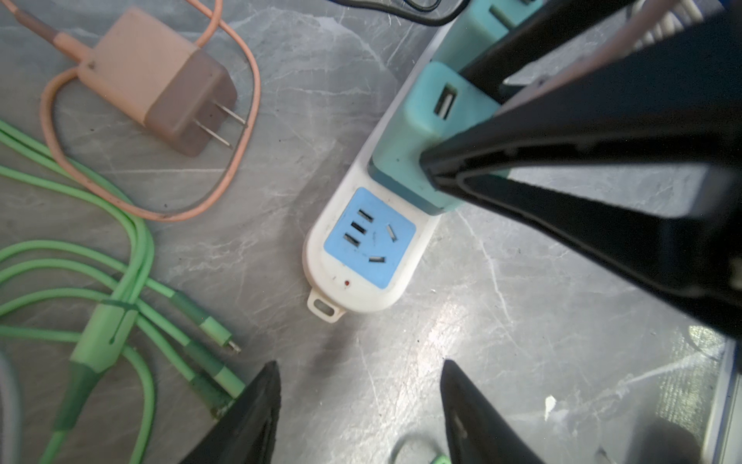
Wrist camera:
need to line up on the power strip, how much each way
I need it in inches. -> It needs 0.1 inches left and 0.5 inches up.
How far does the TCP still need to travel forward to reach the level of the power strip, in inches? -> About 1.2 inches, forward only.
